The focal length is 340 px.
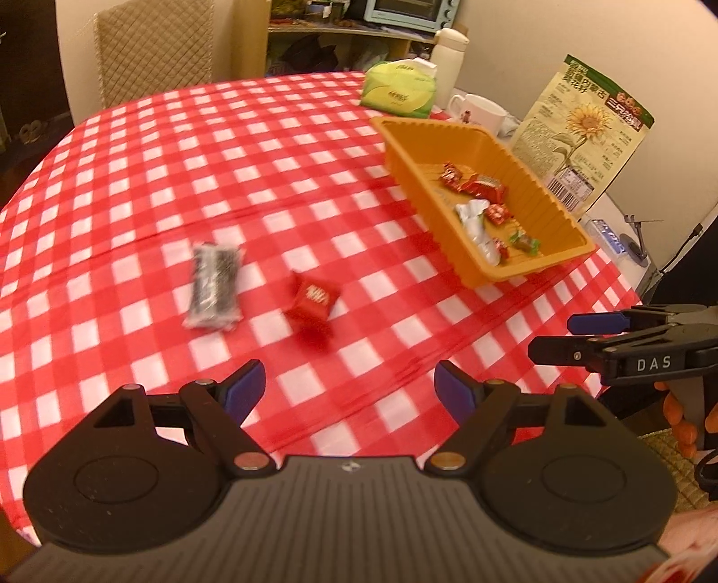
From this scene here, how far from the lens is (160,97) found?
50.3 cm

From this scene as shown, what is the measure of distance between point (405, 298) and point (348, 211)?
12.5cm

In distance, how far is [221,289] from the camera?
263 mm

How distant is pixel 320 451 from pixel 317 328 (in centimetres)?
9.6

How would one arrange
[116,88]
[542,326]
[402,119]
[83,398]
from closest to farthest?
[83,398]
[542,326]
[402,119]
[116,88]

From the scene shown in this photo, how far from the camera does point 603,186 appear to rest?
1.350 feet

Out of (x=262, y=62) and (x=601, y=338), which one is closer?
(x=601, y=338)

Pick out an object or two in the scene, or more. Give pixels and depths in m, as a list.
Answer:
- dark bar (214, 287): 0.261 m
- tray (530, 269): 0.285 m
- red packet (314, 299): 0.265 m

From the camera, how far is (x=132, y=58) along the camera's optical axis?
2.470 feet

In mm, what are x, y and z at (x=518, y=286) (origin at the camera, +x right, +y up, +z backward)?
(195, -4, -355)

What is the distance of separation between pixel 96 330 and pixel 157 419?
0.224 meters

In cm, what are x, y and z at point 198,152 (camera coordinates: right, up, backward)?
(-21.2, 18.3, -40.7)

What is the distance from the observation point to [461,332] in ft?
0.989

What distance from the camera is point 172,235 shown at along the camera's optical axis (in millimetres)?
308

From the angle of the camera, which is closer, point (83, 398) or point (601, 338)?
point (601, 338)

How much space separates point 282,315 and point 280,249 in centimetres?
7.5

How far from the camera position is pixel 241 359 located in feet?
0.825

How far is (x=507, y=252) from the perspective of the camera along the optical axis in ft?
1.184
